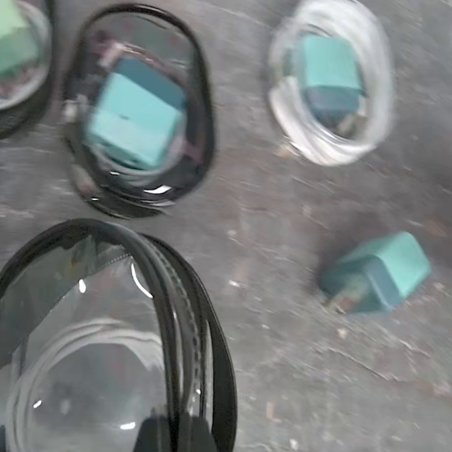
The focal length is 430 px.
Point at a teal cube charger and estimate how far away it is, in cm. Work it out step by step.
Pixel: (368, 282)
Endpoints: (330, 305), (421, 248)
Apparent size = √((421 - 330)² + (305 - 248)²) = 107 px
Real size ≈ 5.9 cm
Distance = focal length · real size / apparent size = 430 · 5.9 / 107 = 23.7 cm
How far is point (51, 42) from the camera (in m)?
0.213
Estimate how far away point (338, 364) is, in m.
0.261
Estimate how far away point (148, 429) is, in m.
0.088
